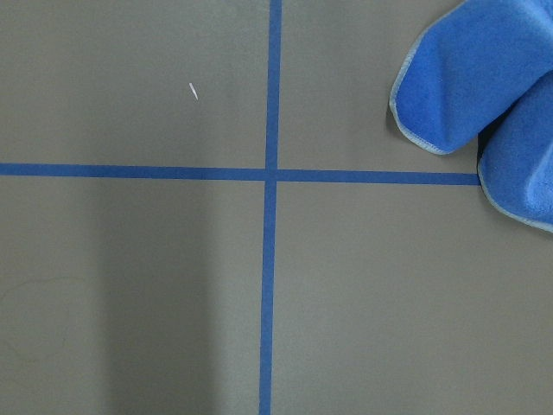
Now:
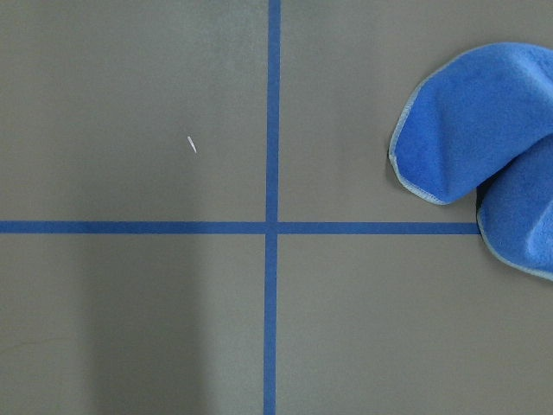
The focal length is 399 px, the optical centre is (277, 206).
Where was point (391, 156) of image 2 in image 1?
[392, 104]
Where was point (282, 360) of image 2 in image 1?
[279, 304]
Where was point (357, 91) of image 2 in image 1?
[359, 38]
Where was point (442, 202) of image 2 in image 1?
[443, 152]
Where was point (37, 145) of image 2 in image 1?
[44, 90]
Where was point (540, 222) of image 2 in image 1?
[539, 169]
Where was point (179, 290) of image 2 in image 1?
[180, 234]
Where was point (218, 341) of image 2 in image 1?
[217, 284]
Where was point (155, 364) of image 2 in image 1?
[157, 304]
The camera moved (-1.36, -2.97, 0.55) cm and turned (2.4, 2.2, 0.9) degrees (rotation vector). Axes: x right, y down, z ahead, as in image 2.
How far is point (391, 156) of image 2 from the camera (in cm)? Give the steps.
Match in image 1: (392, 104)
Lens distortion: small
With the camera's turn undone = (392, 104) rotated by (-2.4, -2.2, -0.9) degrees = (373, 121)
Shift in y = 121 - 156 = -35 px
Pixels from centre = 121 - 206 = -85 px
Depth = (focal length * move down - pixels from centre * move ahead) / shift = (399 * (-2.97) - (-85) * 0.55) / (-35) = (-1185.03 - (-46.75)) / (-35) = -1138.28 / (-35) = 32.5 cm
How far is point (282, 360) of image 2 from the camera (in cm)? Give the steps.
Match in image 1: (279, 304)
Lens distortion: small
With the camera's turn undone = (279, 304) rotated by (-2.4, -2.2, -0.9) degrees = (265, 322)
Shift in y = 322 - 360 = -38 px
Pixels from centre = 322 - 206 = 116 px
Depth = (focal length * move down - pixels from centre * move ahead) / shift = (399 * (-2.97) - 116 * 0.55) / (-38) = (-1185.03 - 63.8) / (-38) = -1248.83 / (-38) = 32.9 cm
